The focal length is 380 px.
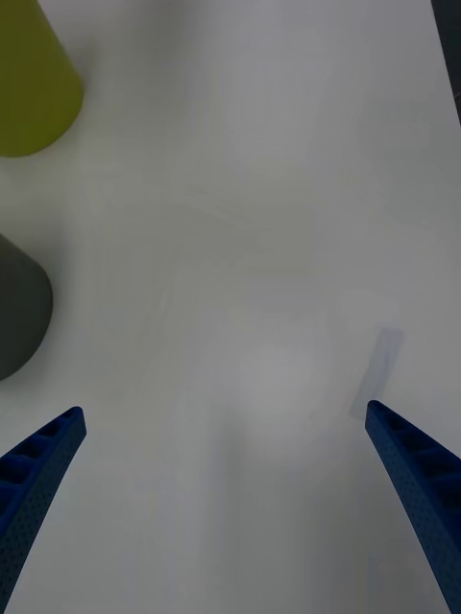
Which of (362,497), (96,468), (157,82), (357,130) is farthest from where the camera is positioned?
(157,82)

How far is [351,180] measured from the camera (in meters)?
0.388

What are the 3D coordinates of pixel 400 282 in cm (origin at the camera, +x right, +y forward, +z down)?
(15.7, 34.5, -2.4)

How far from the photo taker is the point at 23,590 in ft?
1.067

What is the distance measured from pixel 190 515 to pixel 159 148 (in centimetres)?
39.4

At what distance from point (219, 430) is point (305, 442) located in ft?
0.247

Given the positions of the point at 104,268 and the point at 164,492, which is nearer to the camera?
the point at 164,492

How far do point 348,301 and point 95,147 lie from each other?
361 mm

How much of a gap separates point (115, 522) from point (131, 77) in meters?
0.521

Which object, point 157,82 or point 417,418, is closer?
point 417,418

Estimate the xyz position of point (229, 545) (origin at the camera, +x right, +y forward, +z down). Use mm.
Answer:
(0, 301, 190)

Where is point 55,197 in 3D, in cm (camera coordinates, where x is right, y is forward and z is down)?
(-21.3, 45.9, -13.7)

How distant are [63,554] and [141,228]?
0.322 metres

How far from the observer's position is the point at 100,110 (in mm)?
487

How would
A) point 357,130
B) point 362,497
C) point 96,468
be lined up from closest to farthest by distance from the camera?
point 362,497
point 96,468
point 357,130

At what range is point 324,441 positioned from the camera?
1.031 feet

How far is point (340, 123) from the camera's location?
1.348 feet

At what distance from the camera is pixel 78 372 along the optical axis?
38.4 centimetres

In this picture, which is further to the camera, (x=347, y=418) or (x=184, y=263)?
(x=184, y=263)

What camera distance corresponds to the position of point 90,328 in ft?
1.303

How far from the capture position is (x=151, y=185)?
435 millimetres

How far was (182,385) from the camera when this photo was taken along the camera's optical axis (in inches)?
14.00

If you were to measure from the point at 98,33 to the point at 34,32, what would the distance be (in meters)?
0.181
